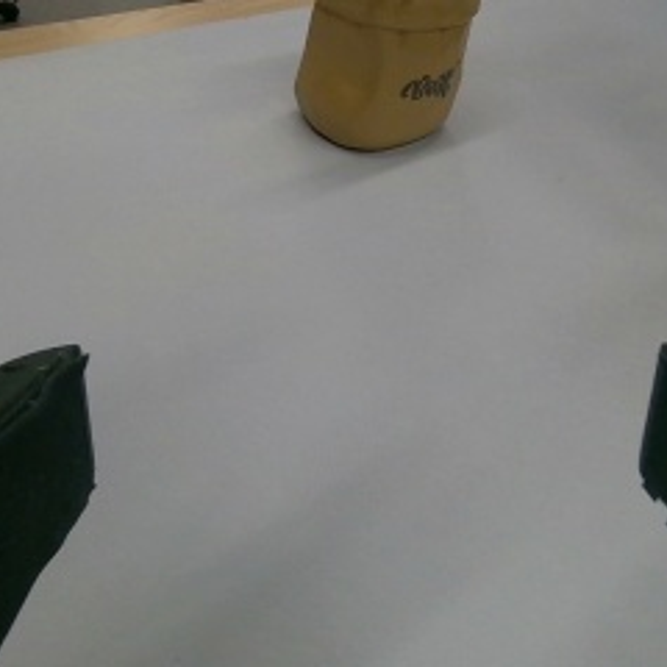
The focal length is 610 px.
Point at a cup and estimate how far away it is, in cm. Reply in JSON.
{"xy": [382, 68], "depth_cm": 27.4}
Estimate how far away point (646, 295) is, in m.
0.247
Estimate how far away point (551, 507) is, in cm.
17.4
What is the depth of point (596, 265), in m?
0.257
